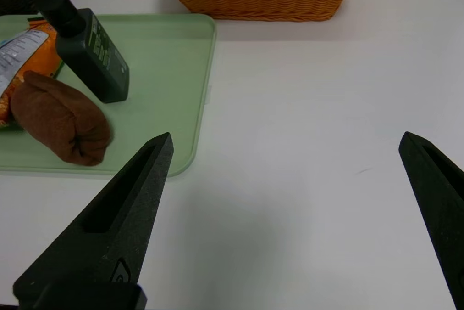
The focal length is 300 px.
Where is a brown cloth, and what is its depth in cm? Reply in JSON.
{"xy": [56, 113], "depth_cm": 31.5}
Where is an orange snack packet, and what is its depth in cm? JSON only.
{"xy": [28, 53], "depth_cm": 38.6}
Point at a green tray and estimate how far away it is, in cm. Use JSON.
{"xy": [164, 43], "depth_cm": 44.4}
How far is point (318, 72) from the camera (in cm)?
40.6
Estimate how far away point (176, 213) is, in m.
0.334
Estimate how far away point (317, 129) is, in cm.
36.9
